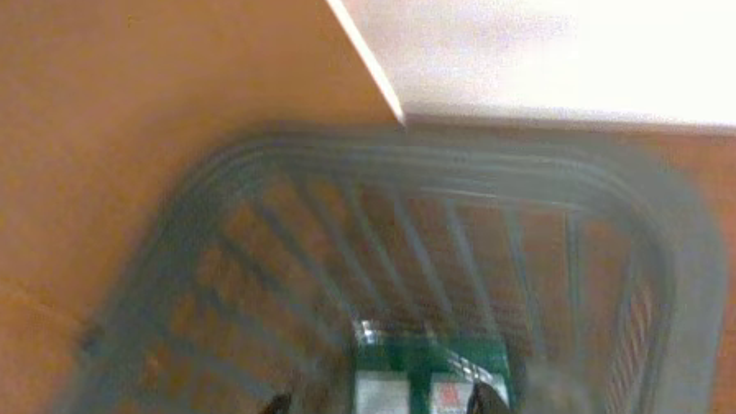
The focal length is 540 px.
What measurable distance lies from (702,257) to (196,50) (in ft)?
1.239

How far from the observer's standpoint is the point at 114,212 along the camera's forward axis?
0.373 metres

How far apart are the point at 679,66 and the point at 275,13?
38.1 cm

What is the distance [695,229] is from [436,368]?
0.974 feet

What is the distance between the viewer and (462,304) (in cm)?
40.0

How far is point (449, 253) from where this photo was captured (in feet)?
1.131

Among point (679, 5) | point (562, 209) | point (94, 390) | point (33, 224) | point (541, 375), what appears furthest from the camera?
point (679, 5)

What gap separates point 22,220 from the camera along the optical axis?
0.326 m

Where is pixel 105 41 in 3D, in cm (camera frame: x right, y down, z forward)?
(-17.6, -11.1, 36.3)

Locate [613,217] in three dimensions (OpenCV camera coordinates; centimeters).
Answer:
(10.8, 0.5, 23.3)

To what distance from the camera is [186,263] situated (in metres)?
0.343

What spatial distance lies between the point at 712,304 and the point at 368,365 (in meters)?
0.345

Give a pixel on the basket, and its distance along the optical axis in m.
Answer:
(664, 248), 0.197 m

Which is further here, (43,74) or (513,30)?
(513,30)

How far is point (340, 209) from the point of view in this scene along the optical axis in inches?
14.08

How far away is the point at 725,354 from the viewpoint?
1.363 ft

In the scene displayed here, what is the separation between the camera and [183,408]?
13.74 inches

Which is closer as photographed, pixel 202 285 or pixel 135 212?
pixel 202 285
